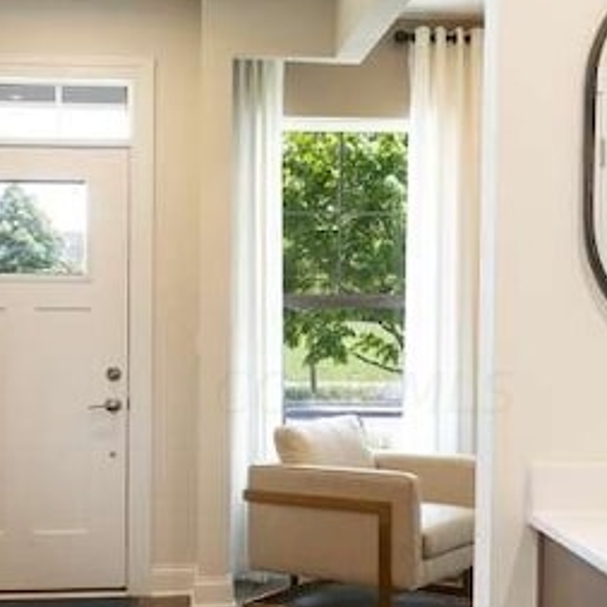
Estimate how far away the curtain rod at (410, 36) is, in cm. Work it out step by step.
Endpoints: (391, 36), (470, 29)
Real size ~ 38.6 cm
Apparent size = sqrt((470 - 391)**2 + (36 - 29)**2) = 79 px
Focal length ~ 1230 px
Depth = focal length * real size / apparent size = 1230 * 38.6 / 79 = 601.0 cm
